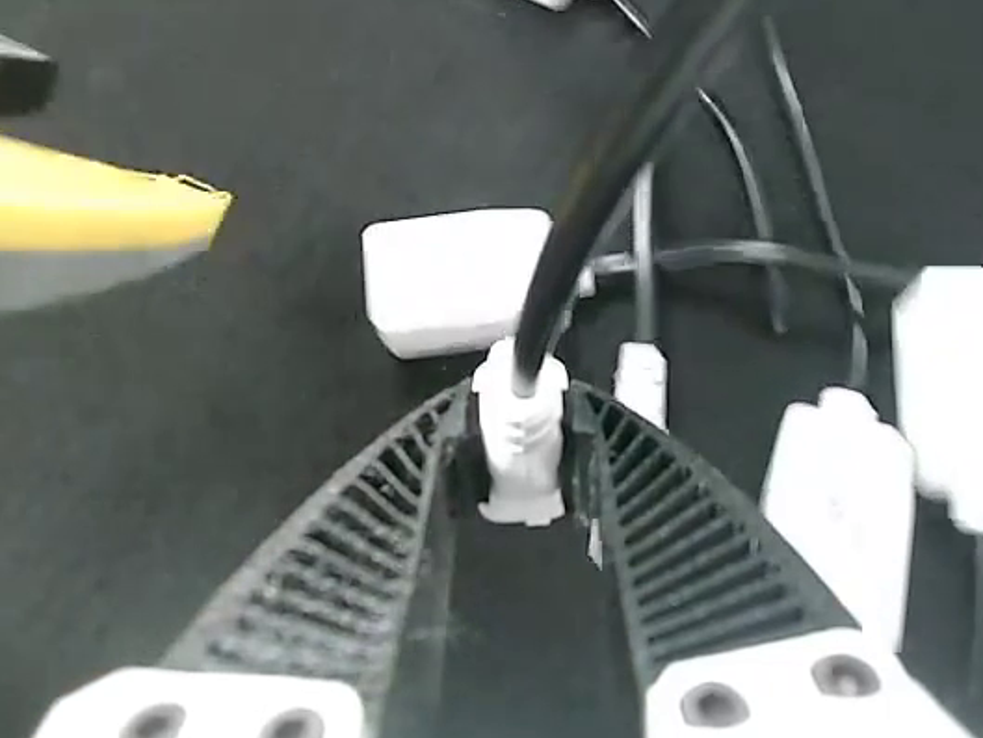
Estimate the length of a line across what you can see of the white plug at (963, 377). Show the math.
Real size ≈ 6.2 cm
Edges: (957, 268), (973, 532)
Apparent size = √((973 - 957)² + (532 - 268)²) = 264 px
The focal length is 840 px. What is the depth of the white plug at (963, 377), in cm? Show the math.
Distance = focal length × real size / apparent size = 840 × 6.2 / 264 = 19.7 cm
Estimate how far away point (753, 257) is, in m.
0.233
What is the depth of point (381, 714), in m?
0.075
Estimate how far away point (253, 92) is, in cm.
26.8
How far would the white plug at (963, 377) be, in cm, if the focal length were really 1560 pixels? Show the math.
Distance = focal length × real size / apparent size = 1560 × 6.2 / 264 = 36.6 cm
